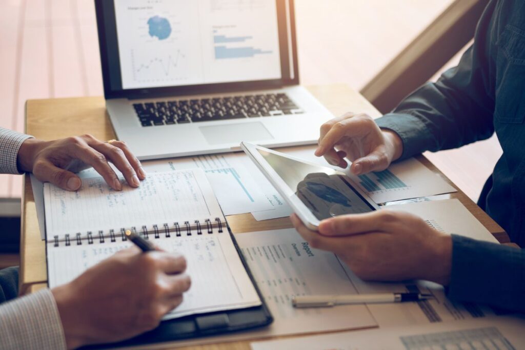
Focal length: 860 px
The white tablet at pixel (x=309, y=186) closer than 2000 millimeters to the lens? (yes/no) Yes
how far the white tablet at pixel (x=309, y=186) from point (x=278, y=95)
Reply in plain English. It's about 350 millimeters.
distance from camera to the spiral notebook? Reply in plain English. Somewhere near 927 millimeters.
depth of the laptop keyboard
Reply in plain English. Estimated at 1233 millimeters.
